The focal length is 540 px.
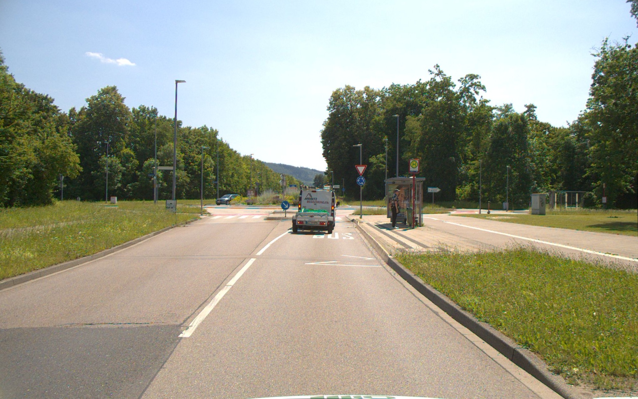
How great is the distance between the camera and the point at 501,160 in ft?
237

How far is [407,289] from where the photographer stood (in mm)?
9484

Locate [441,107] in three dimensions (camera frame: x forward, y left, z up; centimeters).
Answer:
(7853, -1710, 1231)

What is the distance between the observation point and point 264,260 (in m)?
13.4

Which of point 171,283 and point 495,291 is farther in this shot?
point 171,283

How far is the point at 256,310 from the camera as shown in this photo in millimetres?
7277

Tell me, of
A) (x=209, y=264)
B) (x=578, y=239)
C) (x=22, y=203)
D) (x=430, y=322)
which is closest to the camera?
(x=430, y=322)

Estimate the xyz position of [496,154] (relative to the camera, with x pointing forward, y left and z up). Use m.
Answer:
(73.13, -23.44, 5.37)

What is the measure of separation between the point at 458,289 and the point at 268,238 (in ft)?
44.0

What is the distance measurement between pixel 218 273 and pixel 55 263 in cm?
374

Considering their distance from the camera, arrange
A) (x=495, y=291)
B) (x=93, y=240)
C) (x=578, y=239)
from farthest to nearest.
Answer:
1. (x=578, y=239)
2. (x=93, y=240)
3. (x=495, y=291)

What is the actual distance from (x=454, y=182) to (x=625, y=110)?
5319 centimetres

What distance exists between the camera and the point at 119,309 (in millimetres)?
7385

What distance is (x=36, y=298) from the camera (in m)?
8.49

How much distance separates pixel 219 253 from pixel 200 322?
8.68 meters

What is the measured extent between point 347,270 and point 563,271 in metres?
4.41

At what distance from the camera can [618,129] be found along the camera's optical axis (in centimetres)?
2753

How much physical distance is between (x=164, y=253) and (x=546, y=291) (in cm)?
1094

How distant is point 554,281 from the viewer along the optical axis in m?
8.92

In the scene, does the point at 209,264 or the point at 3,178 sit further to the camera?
the point at 3,178

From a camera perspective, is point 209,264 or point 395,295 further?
point 209,264

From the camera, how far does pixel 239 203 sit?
6185 cm

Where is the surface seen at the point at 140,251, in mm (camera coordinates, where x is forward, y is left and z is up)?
(15907, 5438, -1571)
